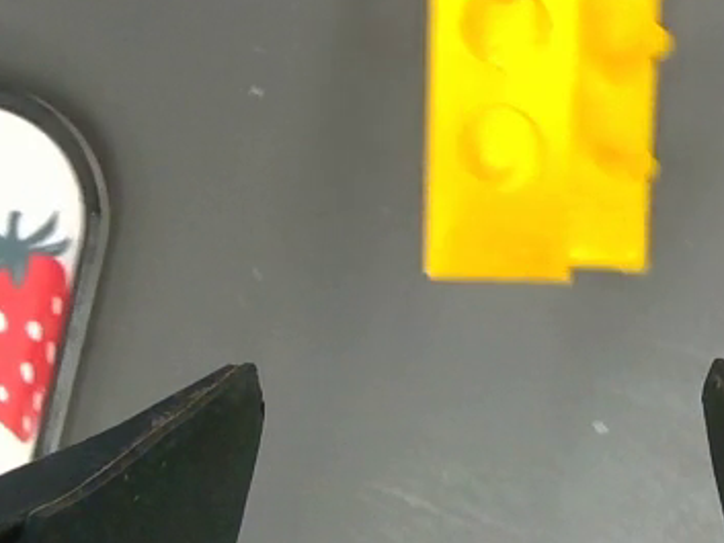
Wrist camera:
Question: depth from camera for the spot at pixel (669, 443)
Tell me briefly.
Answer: 0.296 metres, roughly.

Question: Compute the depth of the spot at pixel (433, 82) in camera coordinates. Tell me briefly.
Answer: Maybe 0.208 metres.

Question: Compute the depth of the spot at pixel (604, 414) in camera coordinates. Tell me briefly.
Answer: Roughly 0.299 metres.

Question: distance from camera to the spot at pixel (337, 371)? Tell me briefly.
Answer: Looks like 0.313 metres.

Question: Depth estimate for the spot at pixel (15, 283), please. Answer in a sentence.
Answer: The depth is 0.322 metres.

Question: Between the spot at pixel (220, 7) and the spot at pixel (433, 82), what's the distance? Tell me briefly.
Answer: About 0.130 metres, straight-line.

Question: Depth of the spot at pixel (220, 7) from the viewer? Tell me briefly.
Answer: 0.306 metres from the camera.

